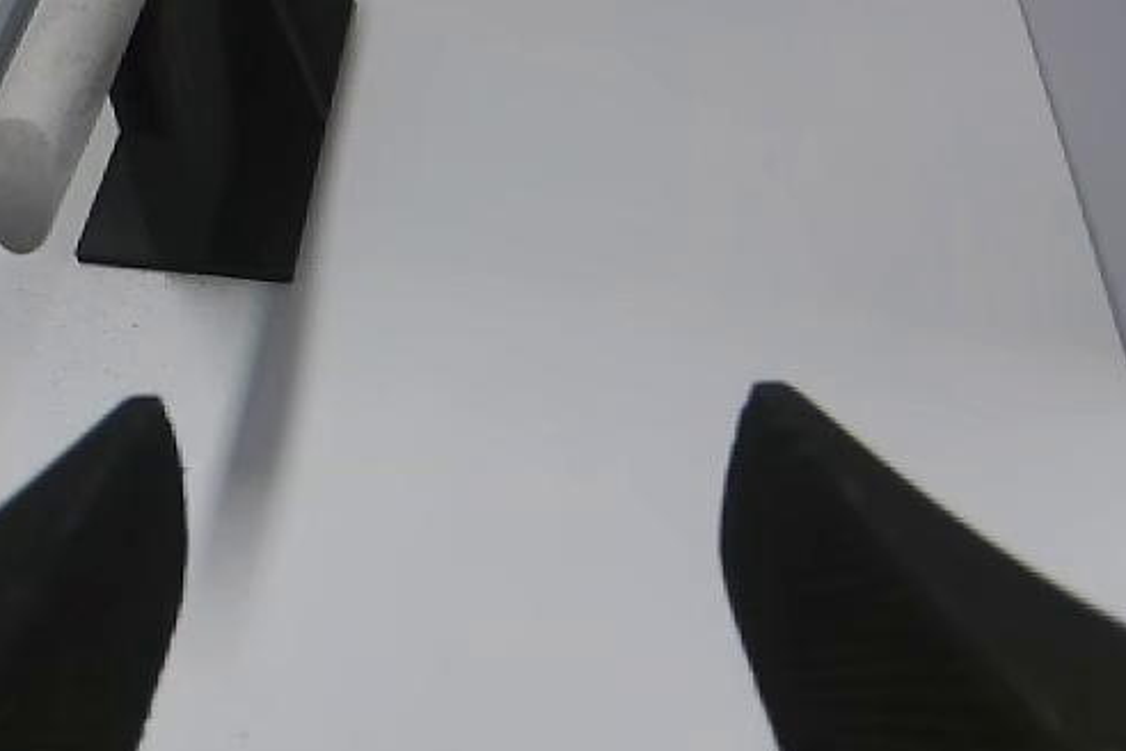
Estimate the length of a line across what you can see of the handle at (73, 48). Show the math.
Real size ≈ 2.1 cm
Edge pixels: (33, 31), (117, 67)
Size in the image = sqrt((117 - 33)^2 + (67 - 31)^2) = 91 px
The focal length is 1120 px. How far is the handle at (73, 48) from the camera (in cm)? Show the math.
Depth = focal length * real size / size in the image = 1120 * 2.1 / 91 = 25.8 cm
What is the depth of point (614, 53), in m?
0.473
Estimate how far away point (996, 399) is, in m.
0.385
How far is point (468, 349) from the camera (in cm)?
38.5
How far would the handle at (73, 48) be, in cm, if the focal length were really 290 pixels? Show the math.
Depth = focal length * real size / size in the image = 290 * 2.1 / 91 = 6.7 cm
